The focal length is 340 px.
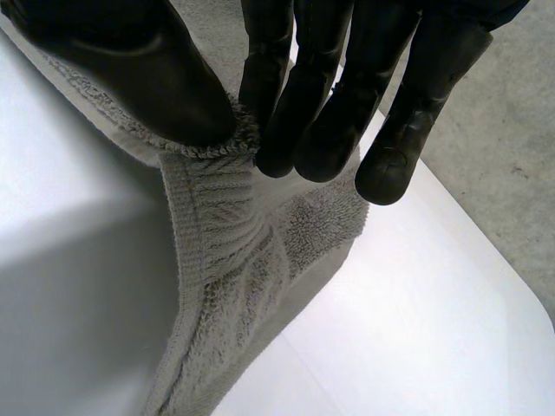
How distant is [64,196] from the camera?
0.168m

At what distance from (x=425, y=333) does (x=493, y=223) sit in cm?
41.6

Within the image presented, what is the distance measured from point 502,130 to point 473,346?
39.2 cm

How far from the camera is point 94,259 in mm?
163

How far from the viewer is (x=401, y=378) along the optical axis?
0.250 m

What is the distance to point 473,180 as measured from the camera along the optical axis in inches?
23.92

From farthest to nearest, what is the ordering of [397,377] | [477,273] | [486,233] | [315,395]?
[486,233] > [477,273] > [397,377] > [315,395]

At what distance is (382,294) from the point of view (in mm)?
292

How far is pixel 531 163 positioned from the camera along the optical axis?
1.822 ft

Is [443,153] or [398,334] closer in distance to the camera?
[398,334]

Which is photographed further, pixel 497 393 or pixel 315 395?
pixel 497 393

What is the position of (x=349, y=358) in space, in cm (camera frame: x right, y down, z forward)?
(5.1, 10.4, 23.0)

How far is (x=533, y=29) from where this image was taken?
50.7 centimetres

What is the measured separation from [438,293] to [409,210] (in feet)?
0.424

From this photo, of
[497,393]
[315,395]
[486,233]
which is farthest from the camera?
[486,233]

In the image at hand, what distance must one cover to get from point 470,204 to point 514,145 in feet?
0.398

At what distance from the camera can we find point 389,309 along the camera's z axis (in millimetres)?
285

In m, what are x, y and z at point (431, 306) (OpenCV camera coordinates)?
(0.152, 0.098, 0.330)

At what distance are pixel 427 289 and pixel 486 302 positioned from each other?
14.6 centimetres

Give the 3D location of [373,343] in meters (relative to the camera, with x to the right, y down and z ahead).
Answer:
(0.073, 0.103, 0.252)

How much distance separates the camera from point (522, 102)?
539 mm

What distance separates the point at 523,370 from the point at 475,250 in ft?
0.620
